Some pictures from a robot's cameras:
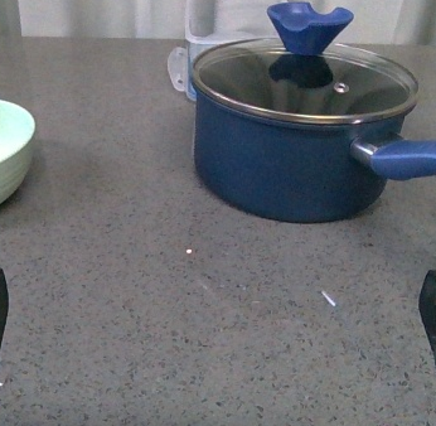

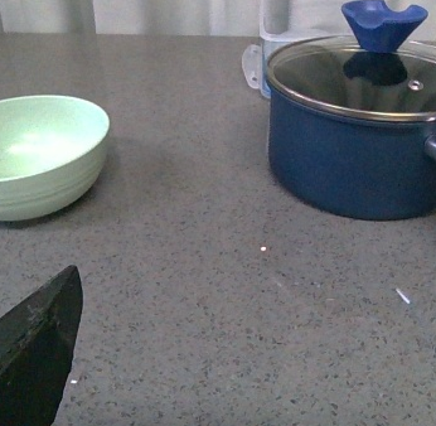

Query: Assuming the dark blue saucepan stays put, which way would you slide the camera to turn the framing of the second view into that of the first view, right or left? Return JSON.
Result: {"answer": "right"}
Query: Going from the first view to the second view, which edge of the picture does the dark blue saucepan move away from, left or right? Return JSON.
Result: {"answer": "left"}
